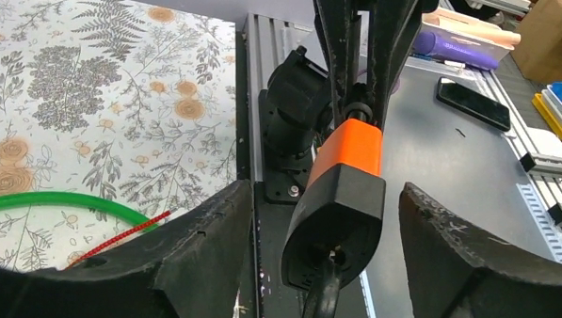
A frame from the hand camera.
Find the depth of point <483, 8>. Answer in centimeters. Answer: Roughly 120.5 centimeters from the viewpoint.
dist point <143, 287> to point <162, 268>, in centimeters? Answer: Roughly 0.9 centimeters in a straight line.
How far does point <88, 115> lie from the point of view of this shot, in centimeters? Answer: 52.4 centimeters from the camera.
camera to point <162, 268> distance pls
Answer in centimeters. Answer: I'd say 7.6 centimeters.
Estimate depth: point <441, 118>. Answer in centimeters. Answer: Roughly 72.8 centimeters from the viewpoint.
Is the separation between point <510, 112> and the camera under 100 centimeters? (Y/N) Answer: Y
